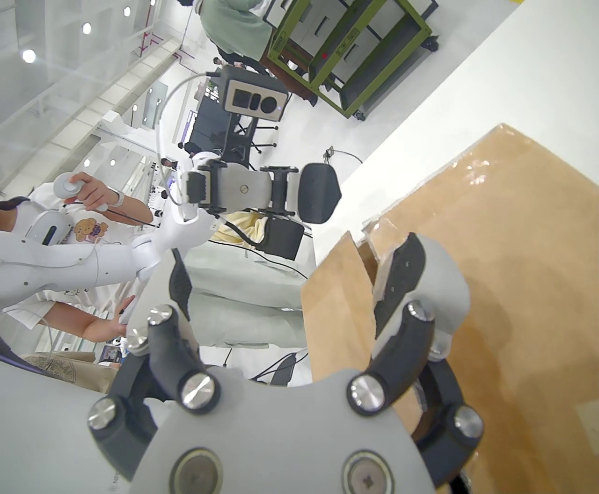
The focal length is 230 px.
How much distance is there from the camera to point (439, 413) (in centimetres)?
6.4

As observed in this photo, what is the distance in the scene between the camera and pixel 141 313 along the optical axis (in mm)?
81

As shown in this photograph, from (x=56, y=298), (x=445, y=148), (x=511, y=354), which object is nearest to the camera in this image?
(x=511, y=354)

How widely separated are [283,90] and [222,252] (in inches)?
24.45

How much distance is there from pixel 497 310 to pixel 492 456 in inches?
2.63

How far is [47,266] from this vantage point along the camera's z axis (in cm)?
35.0

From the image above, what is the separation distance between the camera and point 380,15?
1.083 metres

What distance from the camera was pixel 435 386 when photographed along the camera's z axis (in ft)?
0.229

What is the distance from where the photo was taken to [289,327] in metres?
0.866

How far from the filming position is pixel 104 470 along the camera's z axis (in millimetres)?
284

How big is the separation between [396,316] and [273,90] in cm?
23.3

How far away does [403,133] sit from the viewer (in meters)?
0.408

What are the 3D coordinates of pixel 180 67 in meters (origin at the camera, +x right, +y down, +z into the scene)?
(-2.392, -3.723, 4.600)

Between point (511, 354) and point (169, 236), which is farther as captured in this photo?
point (169, 236)

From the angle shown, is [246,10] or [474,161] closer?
[474,161]

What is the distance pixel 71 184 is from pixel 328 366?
2.213 feet

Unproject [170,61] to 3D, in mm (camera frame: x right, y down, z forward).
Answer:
(-2594, -3819, 4537)

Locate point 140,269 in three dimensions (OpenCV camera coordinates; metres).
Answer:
(-0.331, 0.064, 0.482)

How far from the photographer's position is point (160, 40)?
177.72 inches

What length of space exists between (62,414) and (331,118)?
210.0 centimetres

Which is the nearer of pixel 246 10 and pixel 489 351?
pixel 489 351

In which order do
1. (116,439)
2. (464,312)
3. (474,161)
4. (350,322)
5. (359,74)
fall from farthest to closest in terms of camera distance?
1. (359,74)
2. (350,322)
3. (474,161)
4. (464,312)
5. (116,439)

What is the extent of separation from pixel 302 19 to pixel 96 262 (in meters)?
1.566
